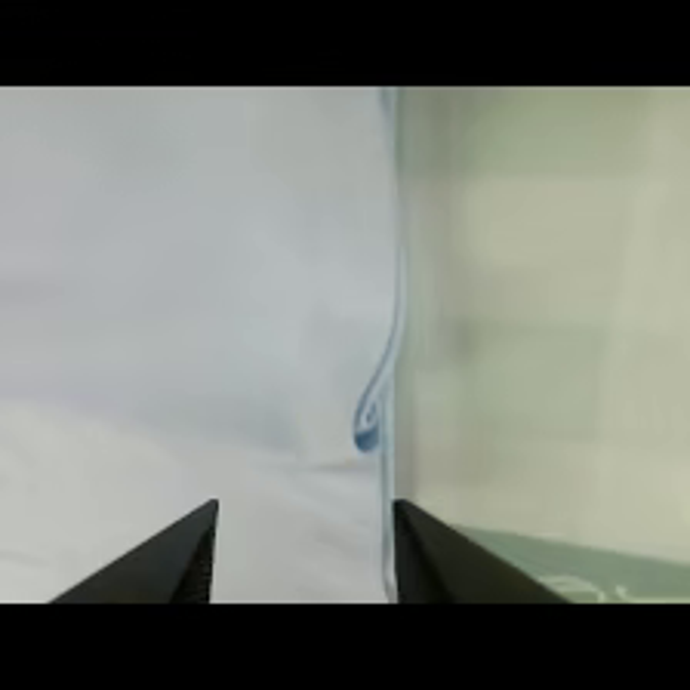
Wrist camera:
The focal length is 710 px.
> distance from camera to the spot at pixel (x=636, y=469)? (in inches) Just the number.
8.3
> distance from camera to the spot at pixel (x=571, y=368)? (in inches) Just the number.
7.8
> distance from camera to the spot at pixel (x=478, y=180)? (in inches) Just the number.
6.9
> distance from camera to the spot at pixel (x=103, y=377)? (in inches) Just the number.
11.0
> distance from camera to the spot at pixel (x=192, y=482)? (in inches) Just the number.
11.7
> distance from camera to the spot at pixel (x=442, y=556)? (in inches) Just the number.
6.1
